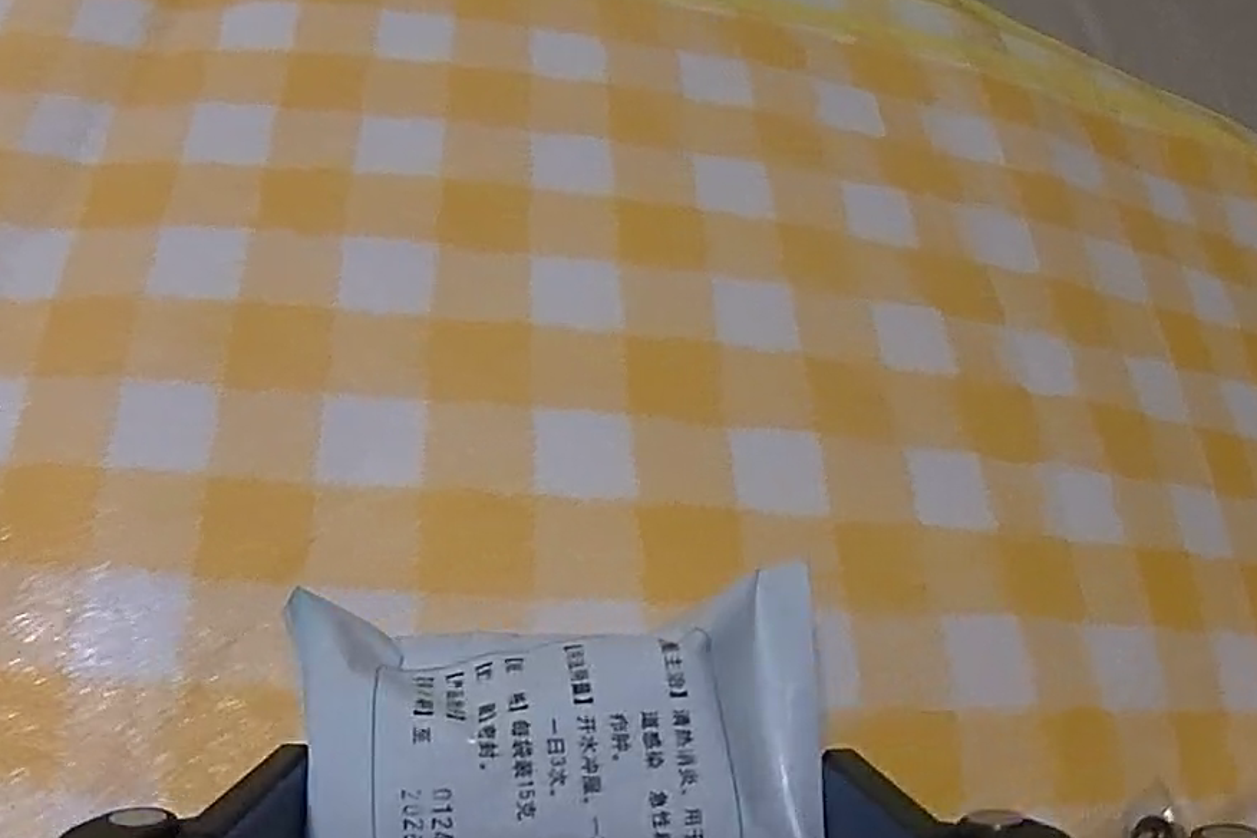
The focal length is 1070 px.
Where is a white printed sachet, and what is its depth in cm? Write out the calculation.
Position in the image: (535, 821)
Opposite edges: (307, 805), (819, 776)
Apparent size = sqrt((819 - 307)^2 + (805 - 776)^2) = 513 px
Actual size: about 6.8 cm
Depth = focal length * actual size / apparent size = 1070 * 6.8 / 513 = 14.2 cm
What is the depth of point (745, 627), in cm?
15.1
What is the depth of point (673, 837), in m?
0.134
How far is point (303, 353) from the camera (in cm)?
19.6
